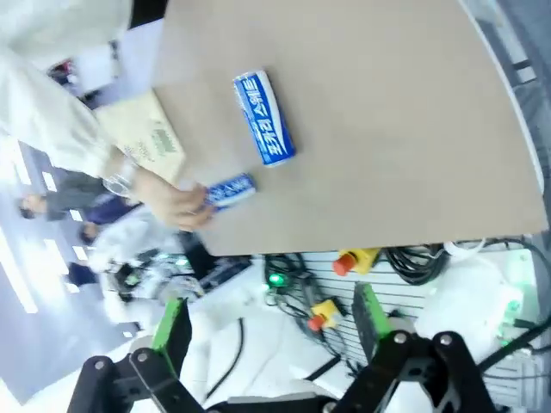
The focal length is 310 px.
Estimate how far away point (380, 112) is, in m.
0.299
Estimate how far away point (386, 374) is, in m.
0.081
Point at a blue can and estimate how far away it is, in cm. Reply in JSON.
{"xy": [253, 88], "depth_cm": 39.9}
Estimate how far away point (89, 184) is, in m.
1.794
